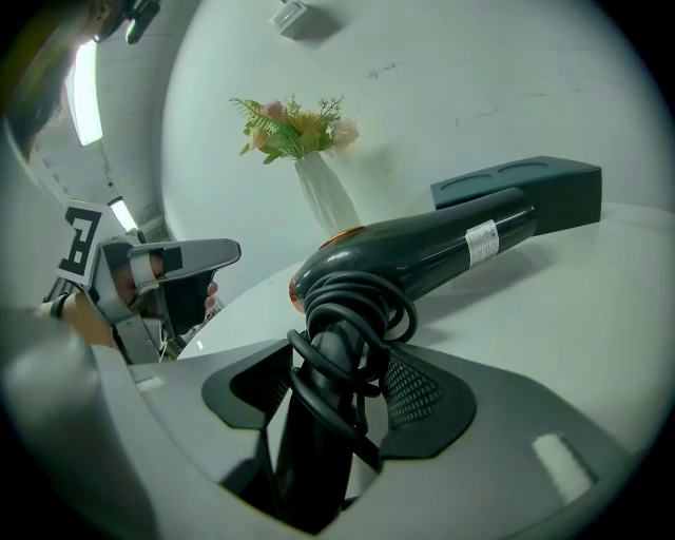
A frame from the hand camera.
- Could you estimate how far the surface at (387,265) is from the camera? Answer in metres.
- 0.111 m
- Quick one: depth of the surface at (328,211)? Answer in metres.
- 0.254 m
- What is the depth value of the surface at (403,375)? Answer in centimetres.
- 7.4 cm
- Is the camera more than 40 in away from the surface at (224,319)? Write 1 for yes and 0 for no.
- 0
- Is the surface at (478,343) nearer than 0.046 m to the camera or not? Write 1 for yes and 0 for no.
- 0
